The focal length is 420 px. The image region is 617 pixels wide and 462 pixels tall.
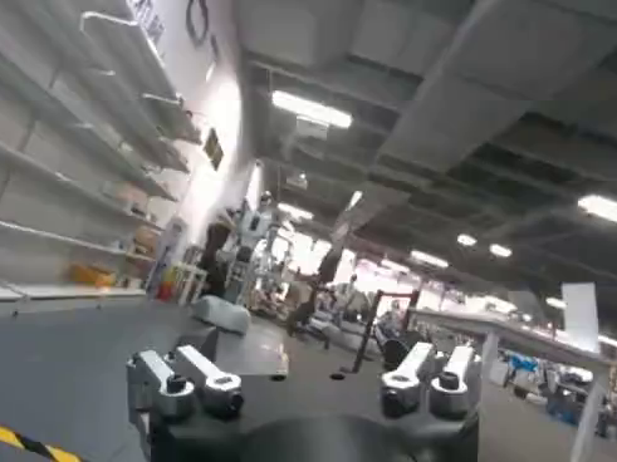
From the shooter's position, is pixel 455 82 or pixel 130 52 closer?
pixel 130 52

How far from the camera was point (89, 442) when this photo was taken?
109.3 cm

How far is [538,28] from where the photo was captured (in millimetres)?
3259

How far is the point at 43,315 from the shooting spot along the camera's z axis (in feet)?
7.57

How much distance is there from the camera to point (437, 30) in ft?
14.81

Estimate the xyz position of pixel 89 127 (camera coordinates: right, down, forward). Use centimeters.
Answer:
(-127.4, -60.3, 234.1)

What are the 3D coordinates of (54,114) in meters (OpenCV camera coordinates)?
(-1.420, -0.649, 2.232)

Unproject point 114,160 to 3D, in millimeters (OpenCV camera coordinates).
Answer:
(-1422, -520, 2964)

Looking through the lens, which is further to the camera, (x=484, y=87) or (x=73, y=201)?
(x=484, y=87)

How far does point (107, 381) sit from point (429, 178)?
684.8 cm

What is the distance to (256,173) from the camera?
902.3 centimetres

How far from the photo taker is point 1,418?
1.04 meters

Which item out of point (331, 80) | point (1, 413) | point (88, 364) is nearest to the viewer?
point (1, 413)

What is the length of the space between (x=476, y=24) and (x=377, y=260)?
552.7 cm

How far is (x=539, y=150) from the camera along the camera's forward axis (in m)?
5.35

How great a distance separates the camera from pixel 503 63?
12.367 ft

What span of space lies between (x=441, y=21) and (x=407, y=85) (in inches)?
53.15

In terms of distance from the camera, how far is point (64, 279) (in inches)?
116.61

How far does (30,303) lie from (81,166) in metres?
1.01

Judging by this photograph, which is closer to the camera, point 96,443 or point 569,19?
point 96,443

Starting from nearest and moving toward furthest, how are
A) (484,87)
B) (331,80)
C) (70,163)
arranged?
(70,163), (484,87), (331,80)

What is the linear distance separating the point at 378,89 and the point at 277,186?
3.78 metres

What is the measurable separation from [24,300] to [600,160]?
19.756 feet
